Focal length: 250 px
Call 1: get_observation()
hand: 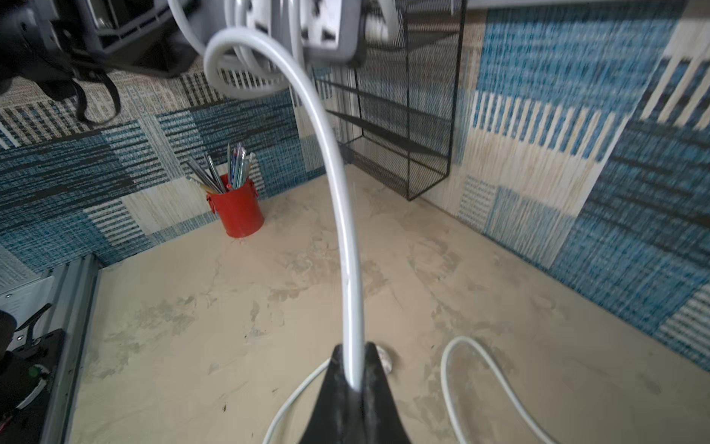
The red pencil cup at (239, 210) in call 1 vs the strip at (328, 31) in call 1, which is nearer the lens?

The strip is closest.

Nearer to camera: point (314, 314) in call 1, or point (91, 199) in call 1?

Point (314, 314) in call 1 is closer to the camera.

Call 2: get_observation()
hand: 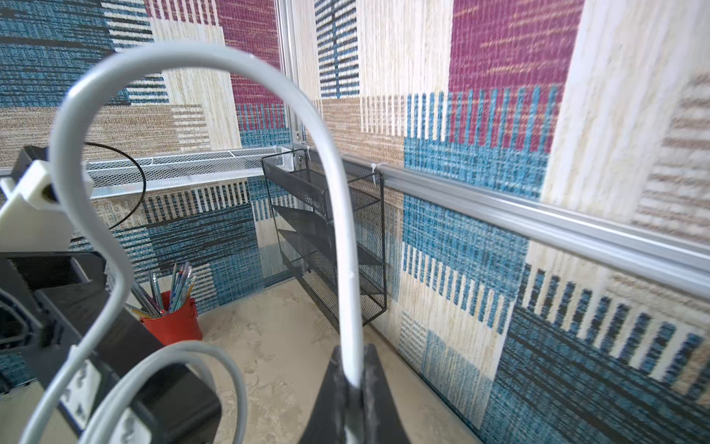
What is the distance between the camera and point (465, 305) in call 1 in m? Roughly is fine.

Maybe 0.42 m.

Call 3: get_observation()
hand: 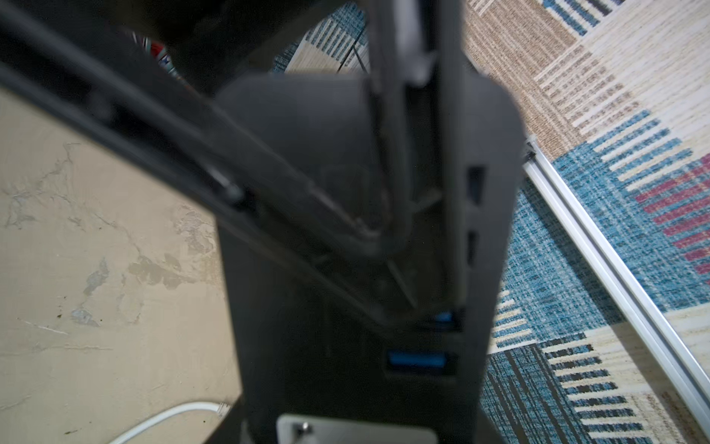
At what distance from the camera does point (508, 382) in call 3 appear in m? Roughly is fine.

Somewhere near 0.42 m.

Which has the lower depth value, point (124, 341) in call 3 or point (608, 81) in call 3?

Point (124, 341) in call 3.

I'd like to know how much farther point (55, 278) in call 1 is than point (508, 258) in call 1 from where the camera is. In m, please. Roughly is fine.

Just about 0.07 m.

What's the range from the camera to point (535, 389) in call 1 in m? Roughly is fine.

About 0.33 m.

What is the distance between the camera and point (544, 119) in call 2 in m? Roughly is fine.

About 0.27 m.

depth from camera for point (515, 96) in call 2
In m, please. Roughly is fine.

Estimated at 0.28 m.

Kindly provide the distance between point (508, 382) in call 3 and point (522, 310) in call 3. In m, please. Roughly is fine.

It comes to 0.11 m.

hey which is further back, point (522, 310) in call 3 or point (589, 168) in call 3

Point (522, 310) in call 3, I'd say.

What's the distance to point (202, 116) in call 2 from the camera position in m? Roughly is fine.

About 0.62 m.

